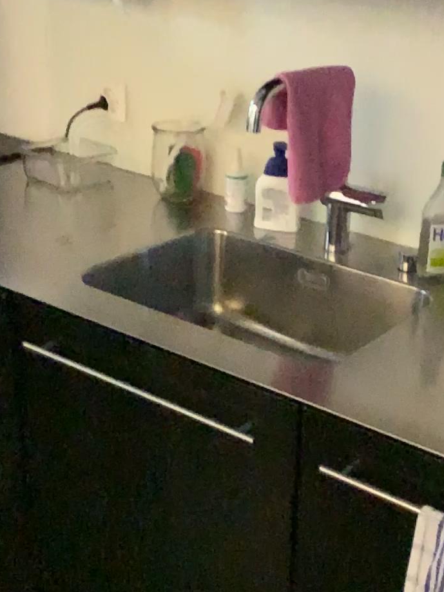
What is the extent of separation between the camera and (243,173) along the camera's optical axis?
1995mm

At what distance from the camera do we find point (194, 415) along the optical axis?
1.44 meters

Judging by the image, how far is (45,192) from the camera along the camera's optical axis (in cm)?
218

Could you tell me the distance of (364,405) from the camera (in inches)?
50.9

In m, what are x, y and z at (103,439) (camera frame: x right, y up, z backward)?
(-0.18, -0.22, -1.59)

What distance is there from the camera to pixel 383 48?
69.5 inches

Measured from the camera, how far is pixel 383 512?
1.27m

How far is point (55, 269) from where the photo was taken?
1707mm

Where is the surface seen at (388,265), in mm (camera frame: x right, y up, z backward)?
(295, 54, -1802)

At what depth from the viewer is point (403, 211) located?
71.8 inches

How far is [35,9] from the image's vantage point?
228cm
